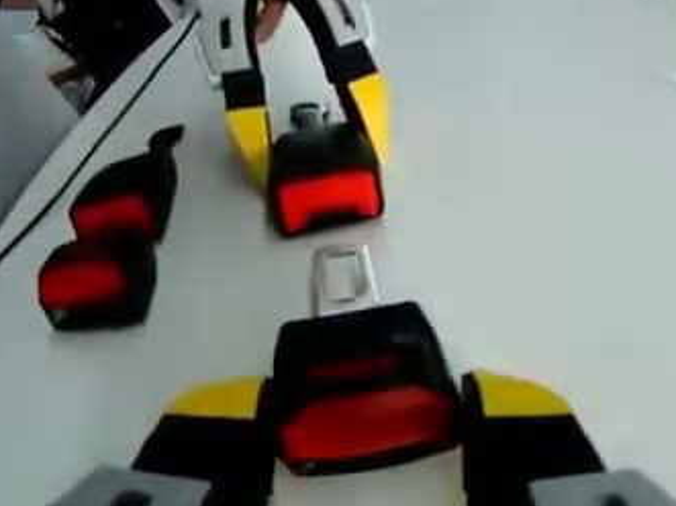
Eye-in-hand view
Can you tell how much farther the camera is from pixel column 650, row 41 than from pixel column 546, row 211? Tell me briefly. Estimated 198 mm.
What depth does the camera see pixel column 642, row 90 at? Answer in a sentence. The depth is 276 mm.
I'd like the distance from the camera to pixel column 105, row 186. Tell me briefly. 197 mm or so.
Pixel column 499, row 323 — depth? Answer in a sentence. It's roughly 145 mm from the lens.
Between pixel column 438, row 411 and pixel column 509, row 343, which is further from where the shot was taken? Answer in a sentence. Pixel column 509, row 343 is farther.
